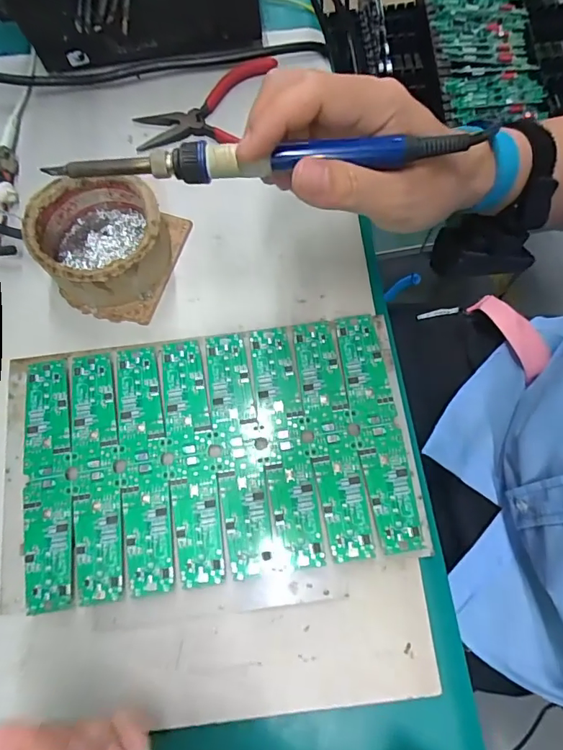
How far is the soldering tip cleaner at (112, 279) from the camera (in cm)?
31.3
